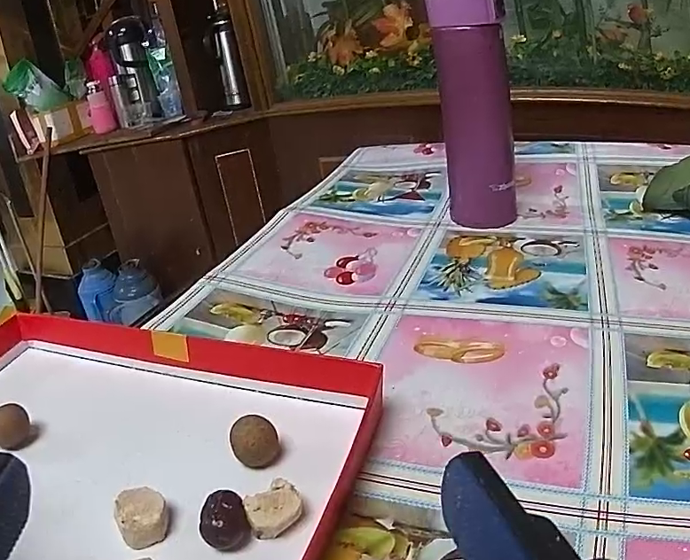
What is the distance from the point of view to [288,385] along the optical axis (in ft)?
0.913

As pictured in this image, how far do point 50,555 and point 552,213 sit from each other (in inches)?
18.68

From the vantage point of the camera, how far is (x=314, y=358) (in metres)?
0.268

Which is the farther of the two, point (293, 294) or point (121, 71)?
point (121, 71)

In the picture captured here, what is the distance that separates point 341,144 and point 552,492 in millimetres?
1313

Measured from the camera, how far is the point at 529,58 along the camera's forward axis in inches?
49.19

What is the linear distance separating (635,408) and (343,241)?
29.0 cm

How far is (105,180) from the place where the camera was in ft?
5.315

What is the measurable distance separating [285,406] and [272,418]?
0.010m

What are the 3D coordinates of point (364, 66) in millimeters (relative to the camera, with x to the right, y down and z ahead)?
(71, -567, 1381)

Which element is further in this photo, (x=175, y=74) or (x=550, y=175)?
(x=175, y=74)

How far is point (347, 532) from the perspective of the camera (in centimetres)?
20.6

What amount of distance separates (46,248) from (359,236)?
1.933 m

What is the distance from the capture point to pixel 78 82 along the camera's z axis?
181.4cm

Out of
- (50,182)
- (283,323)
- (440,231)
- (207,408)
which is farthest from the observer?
(50,182)

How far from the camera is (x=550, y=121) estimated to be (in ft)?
3.955

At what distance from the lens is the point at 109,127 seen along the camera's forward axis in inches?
65.69

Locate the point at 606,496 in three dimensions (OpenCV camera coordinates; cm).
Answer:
(11.7, 8.8, 20.3)

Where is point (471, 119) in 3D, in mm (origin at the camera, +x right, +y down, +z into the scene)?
(109, -133, 436)

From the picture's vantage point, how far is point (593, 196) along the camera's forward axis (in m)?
0.504

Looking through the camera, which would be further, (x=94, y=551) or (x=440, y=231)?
(x=440, y=231)

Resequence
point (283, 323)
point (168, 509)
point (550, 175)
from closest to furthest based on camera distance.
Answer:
point (168, 509) → point (283, 323) → point (550, 175)

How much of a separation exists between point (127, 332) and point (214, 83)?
1.456 metres
